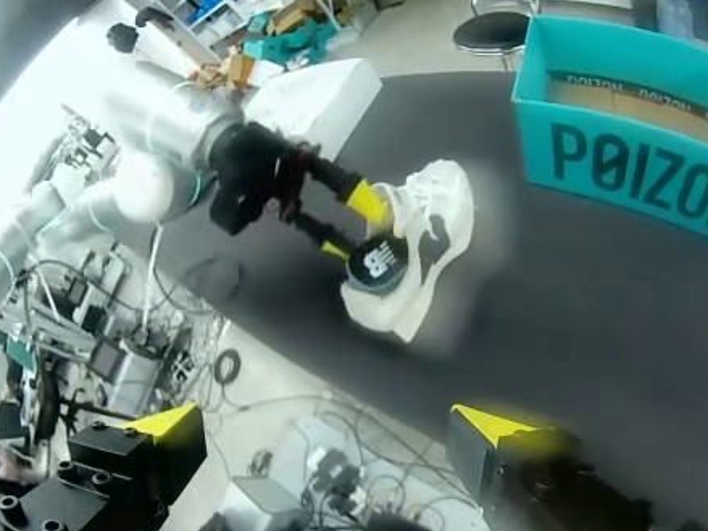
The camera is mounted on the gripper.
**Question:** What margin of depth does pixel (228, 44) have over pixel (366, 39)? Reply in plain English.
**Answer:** Around 1.18 m deeper.

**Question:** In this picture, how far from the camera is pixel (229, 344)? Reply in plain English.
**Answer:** It's about 1.71 m away.

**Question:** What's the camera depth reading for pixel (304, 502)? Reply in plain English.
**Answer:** Approximately 0.99 m.

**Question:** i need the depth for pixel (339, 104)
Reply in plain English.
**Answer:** The camera is 0.68 m from pixel (339, 104).

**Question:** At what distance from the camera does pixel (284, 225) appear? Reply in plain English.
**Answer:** Pixel (284, 225) sits about 0.69 m away.

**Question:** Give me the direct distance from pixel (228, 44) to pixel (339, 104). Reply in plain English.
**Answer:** Somewhere around 4.71 m.

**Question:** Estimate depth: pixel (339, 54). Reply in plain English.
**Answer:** Looks like 2.87 m.

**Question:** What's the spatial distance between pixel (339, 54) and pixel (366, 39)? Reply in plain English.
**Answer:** approx 0.31 m

